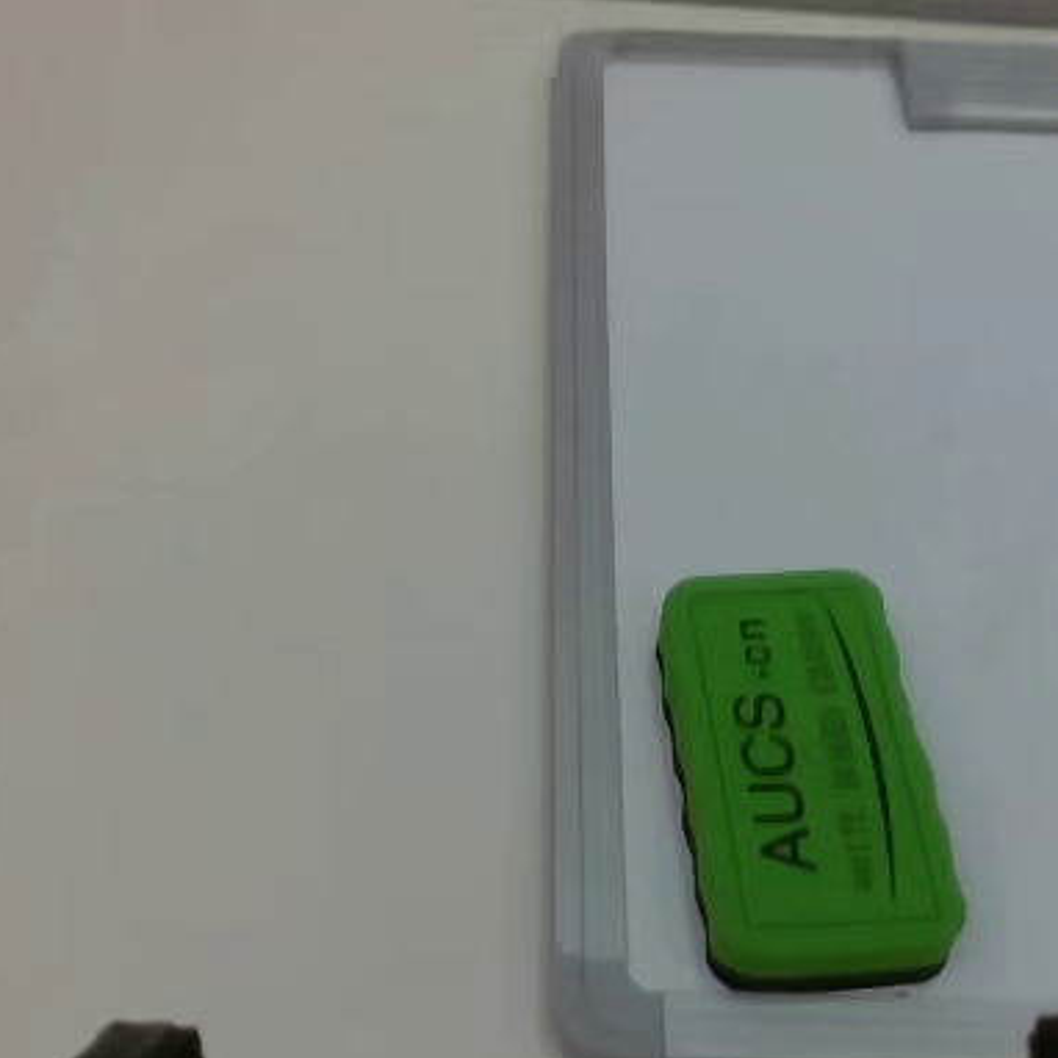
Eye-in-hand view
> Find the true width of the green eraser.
0.057 meters
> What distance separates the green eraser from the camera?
0.382 meters
